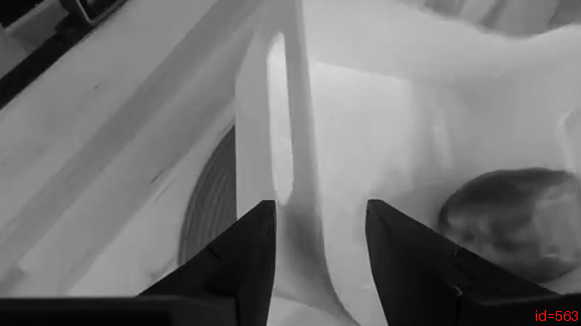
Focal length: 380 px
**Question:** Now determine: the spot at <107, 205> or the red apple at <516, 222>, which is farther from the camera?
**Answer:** spot at <107, 205>

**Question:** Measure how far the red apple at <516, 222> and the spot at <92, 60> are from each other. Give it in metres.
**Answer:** 0.347

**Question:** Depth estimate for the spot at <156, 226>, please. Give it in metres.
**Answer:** 0.302

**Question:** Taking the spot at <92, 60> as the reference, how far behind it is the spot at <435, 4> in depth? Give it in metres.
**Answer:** 0.093

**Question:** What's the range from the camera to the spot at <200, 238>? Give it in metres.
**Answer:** 0.305

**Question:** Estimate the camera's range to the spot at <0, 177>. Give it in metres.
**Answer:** 0.291

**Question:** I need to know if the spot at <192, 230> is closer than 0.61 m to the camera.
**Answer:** yes

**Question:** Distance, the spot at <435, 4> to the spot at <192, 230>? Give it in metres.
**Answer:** 0.361

